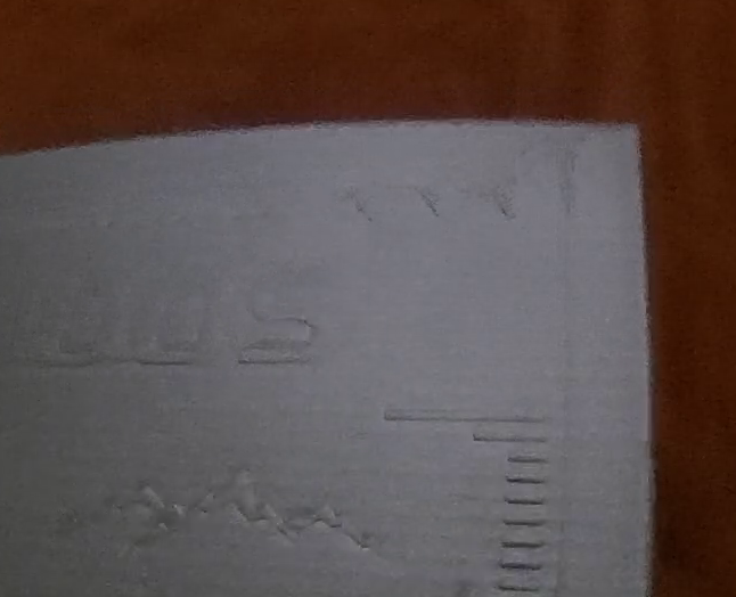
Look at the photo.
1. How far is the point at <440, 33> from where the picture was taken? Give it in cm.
41.5
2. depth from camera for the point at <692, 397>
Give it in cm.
30.1
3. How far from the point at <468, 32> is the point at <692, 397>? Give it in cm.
21.3
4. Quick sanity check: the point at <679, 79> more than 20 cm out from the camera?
Yes.
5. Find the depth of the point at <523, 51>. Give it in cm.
39.9
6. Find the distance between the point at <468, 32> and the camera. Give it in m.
0.412
